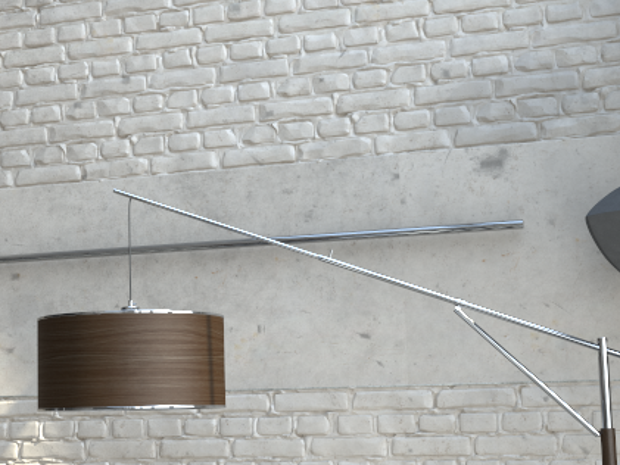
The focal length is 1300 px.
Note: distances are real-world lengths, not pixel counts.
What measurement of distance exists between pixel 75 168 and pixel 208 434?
3.62ft

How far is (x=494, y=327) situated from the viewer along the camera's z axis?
14.1 feet

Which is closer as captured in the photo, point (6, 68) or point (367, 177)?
point (367, 177)

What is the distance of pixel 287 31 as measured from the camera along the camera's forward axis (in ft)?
15.1

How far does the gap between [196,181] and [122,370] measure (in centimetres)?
121

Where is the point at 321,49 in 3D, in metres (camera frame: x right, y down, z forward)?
(0.04, -0.64, 4.57)

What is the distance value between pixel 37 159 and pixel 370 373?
149 centimetres

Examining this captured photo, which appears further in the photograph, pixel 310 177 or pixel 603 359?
pixel 310 177

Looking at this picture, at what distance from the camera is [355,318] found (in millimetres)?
4414

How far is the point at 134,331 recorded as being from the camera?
3.58 meters

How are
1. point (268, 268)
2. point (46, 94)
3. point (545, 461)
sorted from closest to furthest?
point (545, 461) < point (268, 268) < point (46, 94)

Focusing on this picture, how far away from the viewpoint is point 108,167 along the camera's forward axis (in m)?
4.73

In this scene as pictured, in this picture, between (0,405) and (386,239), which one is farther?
(0,405)

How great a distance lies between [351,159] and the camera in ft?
14.7

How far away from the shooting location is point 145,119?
4714 millimetres

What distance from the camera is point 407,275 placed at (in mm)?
4388

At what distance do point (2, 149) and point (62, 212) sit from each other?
0.37m

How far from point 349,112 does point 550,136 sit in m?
0.68

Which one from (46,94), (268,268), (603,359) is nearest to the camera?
(603,359)

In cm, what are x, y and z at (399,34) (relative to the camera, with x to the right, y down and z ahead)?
(30, -68, 450)

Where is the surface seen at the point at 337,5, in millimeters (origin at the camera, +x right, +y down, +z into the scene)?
(94, -793, 4579)

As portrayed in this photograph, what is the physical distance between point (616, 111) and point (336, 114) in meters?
0.92

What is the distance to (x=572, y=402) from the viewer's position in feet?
13.8
